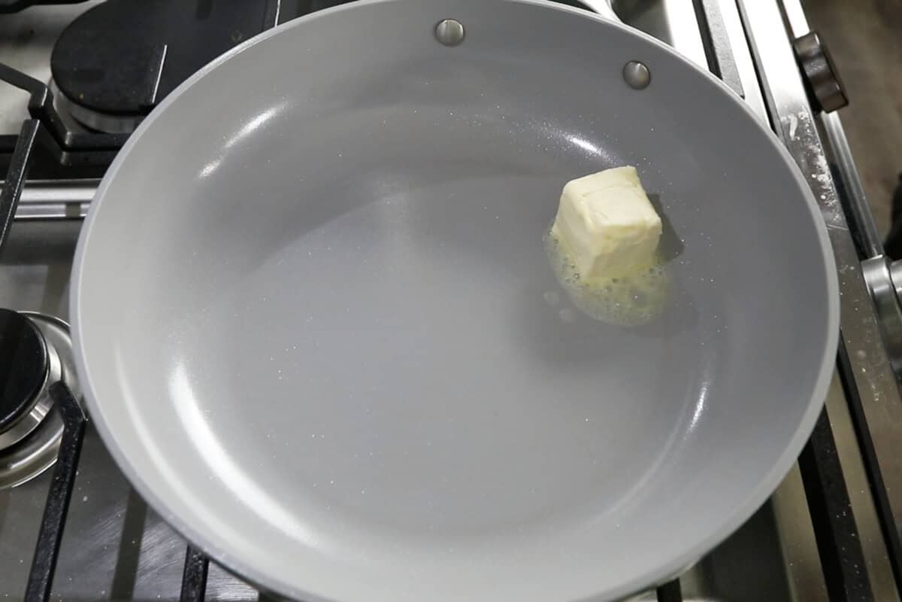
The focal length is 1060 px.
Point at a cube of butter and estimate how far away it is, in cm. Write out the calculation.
Pixel: (607, 223)
Opposite edges: (599, 171), (616, 275)
Apparent span = sqrt((616 - 599)^2 + (275 - 171)^2) = 105 px
Actual span: about 3.9 cm
Depth = focal length * actual span / apparent span = 1060 * 3.9 / 105 = 39.4 cm
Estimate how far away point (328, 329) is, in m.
0.393
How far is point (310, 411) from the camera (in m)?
0.377
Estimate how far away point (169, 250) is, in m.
0.401
